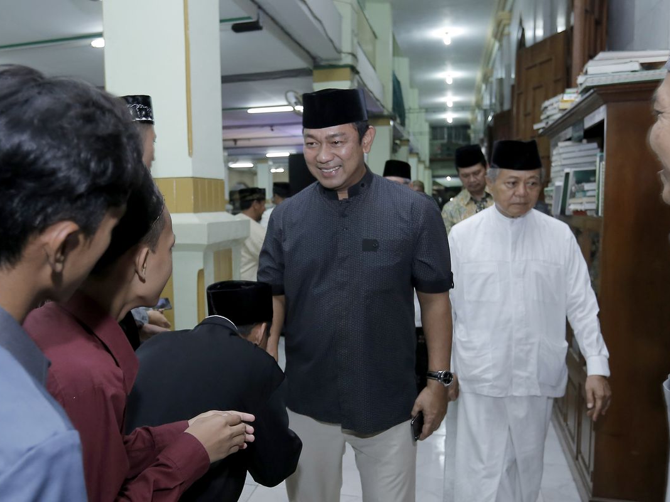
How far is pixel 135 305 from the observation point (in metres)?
0.90

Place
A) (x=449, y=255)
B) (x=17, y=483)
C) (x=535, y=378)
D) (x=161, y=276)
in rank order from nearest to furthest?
(x=17, y=483), (x=161, y=276), (x=449, y=255), (x=535, y=378)

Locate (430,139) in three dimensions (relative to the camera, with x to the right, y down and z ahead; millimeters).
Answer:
(5172, -6038, 27643)

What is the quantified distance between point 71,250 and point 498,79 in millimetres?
10741

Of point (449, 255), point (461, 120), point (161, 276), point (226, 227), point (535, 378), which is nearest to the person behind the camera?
point (161, 276)

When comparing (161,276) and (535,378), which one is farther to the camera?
(535,378)

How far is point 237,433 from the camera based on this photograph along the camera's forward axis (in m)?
1.03

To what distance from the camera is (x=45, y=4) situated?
429 cm

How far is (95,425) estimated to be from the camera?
703 mm

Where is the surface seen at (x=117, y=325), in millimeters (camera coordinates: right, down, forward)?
(-353, 122, 830)

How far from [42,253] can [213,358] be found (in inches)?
29.6

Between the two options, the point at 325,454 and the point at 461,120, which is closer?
the point at 325,454

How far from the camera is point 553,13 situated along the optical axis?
5.48 m

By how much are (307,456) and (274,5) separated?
380 cm

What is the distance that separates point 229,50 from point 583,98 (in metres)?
4.43

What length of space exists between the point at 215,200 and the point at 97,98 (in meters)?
2.11

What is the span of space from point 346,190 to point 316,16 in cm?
388

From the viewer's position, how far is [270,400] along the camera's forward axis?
4.28 feet

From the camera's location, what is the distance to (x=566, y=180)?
293cm

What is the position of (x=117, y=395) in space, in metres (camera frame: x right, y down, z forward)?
(-0.31, 0.21, 0.74)

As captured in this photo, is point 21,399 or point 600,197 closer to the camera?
point 21,399

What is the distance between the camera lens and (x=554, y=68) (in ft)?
14.6

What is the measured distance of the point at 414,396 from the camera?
67.1 inches
